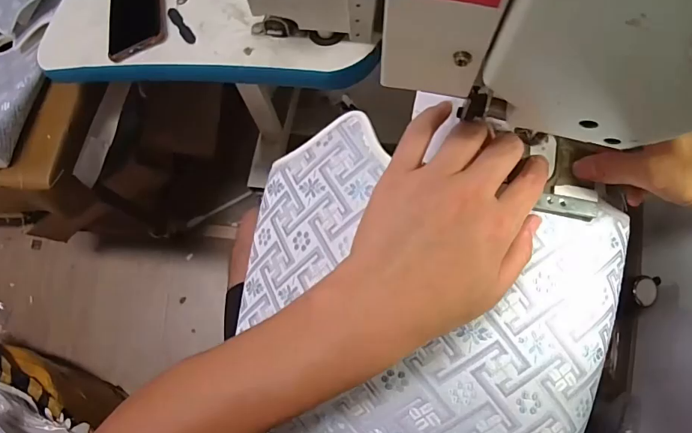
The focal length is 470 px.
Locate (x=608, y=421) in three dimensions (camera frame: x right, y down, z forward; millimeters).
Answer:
(606, 479, 889)

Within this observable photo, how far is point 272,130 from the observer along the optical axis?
1059mm

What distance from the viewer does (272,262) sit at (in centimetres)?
37.2

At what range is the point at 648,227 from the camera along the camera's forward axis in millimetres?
1025

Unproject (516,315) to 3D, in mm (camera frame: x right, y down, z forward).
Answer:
(115, 67, 297)

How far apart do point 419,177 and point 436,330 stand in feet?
0.29

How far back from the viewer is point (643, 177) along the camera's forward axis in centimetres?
26.0

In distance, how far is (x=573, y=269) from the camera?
0.30m

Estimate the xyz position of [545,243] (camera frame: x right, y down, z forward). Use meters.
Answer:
(0.140, 0.017, 0.307)

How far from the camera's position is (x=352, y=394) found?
309 millimetres

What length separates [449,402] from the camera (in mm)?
290

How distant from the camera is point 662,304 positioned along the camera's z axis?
0.89 m

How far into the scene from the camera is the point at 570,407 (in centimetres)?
27.8
